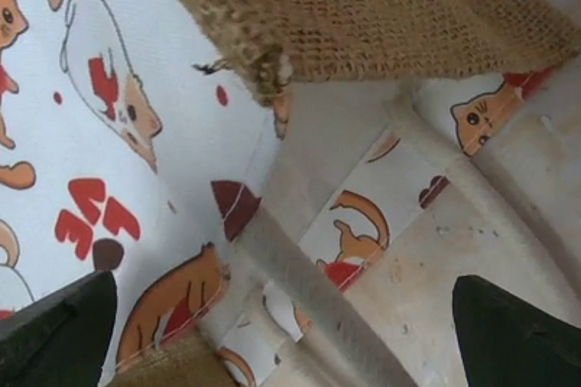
Measured left/right from the fingertips, the white loop handles at <337, 327> sits 11 mm to the right.
Relative to the camera, the white loop handles at <337, 327> sits at a depth of 111 mm.
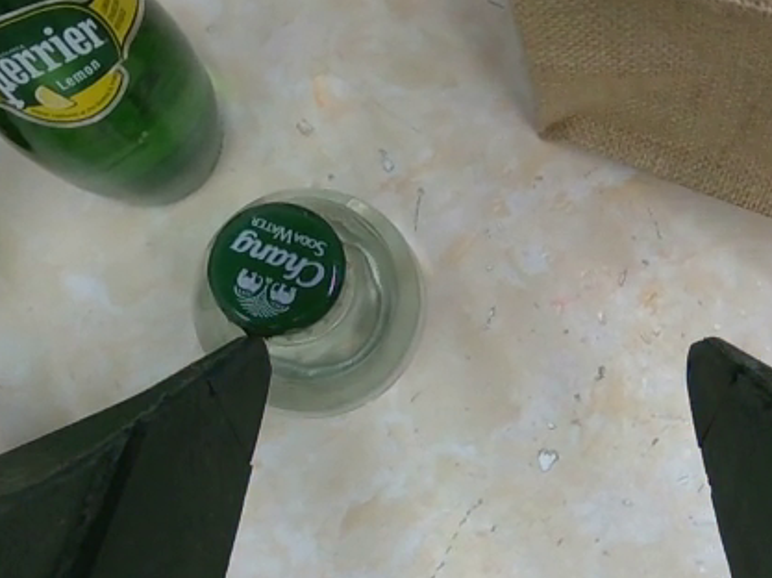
Measured left/right from the fingertips, the Perrier bottle at <56, 49> sits 110 mm to the left.
Relative to the camera, the Perrier bottle at <56, 49> sits at a depth of 186 mm.
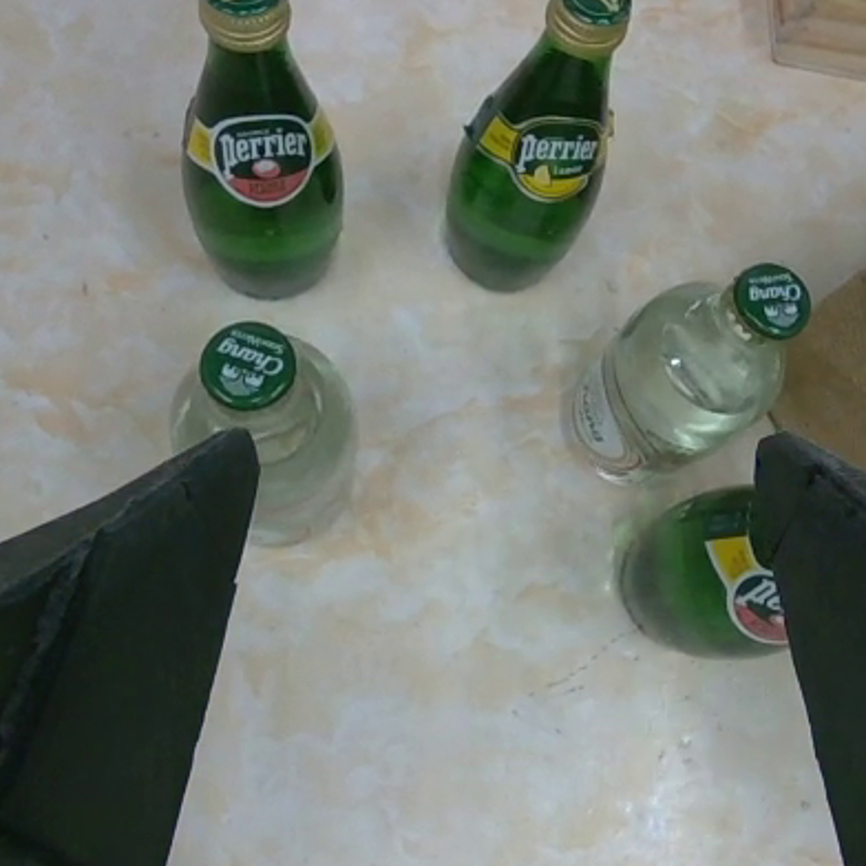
Measured left/right from the fingertips, the green bottle sits 67 mm to the right.
Relative to the camera, the green bottle sits at a depth of 331 mm.
